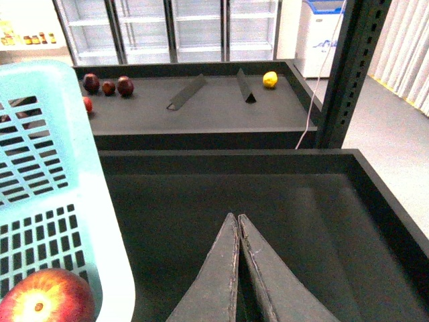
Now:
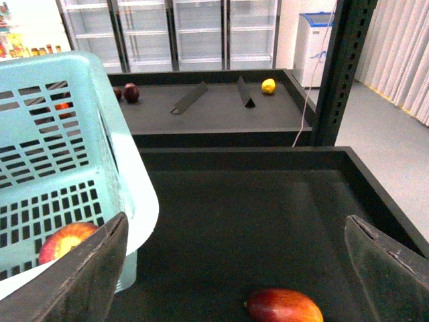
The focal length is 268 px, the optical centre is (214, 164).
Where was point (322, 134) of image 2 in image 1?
[329, 135]
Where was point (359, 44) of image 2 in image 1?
[373, 39]
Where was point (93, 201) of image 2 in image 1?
[72, 231]
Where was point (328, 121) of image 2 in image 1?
[336, 122]
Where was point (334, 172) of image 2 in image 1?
[341, 176]
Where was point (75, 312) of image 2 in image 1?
on the gripper
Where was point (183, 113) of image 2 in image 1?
[180, 108]
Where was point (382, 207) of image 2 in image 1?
[394, 220]
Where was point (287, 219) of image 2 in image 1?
[290, 230]
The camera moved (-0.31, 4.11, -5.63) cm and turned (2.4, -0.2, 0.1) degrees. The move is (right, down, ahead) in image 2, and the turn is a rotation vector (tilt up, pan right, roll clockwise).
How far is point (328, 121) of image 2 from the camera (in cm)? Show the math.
Match in image 1: (336, 122)
Lens distortion: small
With the camera's turn undone = (336, 122) rotated by (-2.4, 0.2, -0.1) degrees = (336, 133)
Disparity in y = 133 - 121 = 12 px
Pixels from centre = 133 - 164 = -31 px
Depth = (focal length * move down - pixels from centre * move ahead) / disparity = (268 * 4.11 - (-31) * (-5.63)) / 12 = (1101.48 - 174.53) / 12 = 926.95 / 12 = 77.2 cm
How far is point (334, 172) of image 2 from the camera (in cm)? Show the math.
Match in image 1: (341, 176)
Lens distortion: small
With the camera's turn undone = (341, 176) rotated by (-2.4, 0.2, -0.1) degrees = (343, 187)
Disparity in y = 187 - 172 = 15 px
Pixels from centre = 187 - 164 = 23 px
Depth = (focal length * move down - pixels from centre * move ahead) / disparity = (268 * 4.11 - 23 * (-5.63)) / 15 = (1101.48 - (-129.49)) / 15 = 1230.97 / 15 = 82.1 cm
